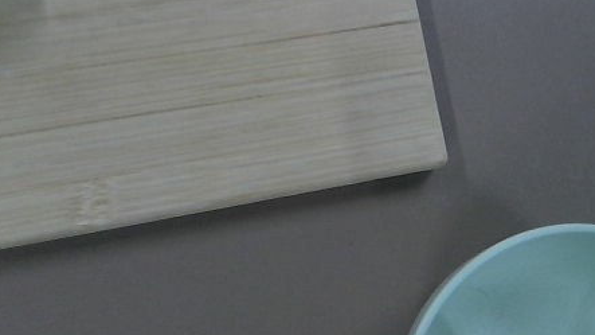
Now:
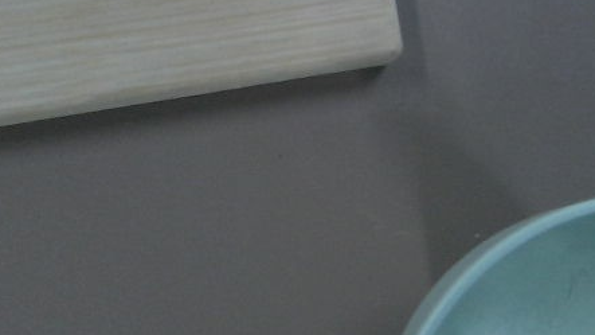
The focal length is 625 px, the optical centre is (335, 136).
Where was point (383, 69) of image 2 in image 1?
[431, 173]
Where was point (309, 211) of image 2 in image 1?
[375, 291]
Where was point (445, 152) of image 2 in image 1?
[483, 241]
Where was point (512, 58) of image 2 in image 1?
[534, 163]
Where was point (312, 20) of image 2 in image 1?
[377, 140]
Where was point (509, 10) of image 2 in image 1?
[530, 124]
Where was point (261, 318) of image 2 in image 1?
out of view
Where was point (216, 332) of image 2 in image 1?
out of view
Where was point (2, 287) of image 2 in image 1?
out of view
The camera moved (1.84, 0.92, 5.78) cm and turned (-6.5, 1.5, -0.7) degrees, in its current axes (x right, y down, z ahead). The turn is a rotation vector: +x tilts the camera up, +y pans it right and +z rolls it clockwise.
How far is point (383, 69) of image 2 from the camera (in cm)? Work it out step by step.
Same point in image 1: (431, 173)
Lens distortion: small
Corrected for the turn = (431, 173) rotated by (6.5, -1.5, 0.7) degrees = (414, 103)
Shift in y = 103 - 69 = 34 px
Pixels from centre = 103 - 136 = -33 px
Depth = (focal length × move down - pixels from centre × move ahead) / shift = (625 × 0.92 - (-33) × 5.78) / 34 = (575 - (-190.74)) / 34 = 765.74 / 34 = 22.5 cm
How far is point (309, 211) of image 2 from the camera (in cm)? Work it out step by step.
Same point in image 1: (375, 291)
Lens distortion: small
Corrected for the turn = (375, 291) rotated by (6.5, -1.5, 0.7) degrees = (356, 218)
Shift in x = 356 - 309 = 47 px
Pixels from centre = 356 - 335 = 21 px
Depth = (focal length × move right - pixels from centre × move ahead) / shift = (625 × 1.84 - 21 × 5.78) / 47 = (1150 - 121.38) / 47 = 1028.62 / 47 = 21.9 cm
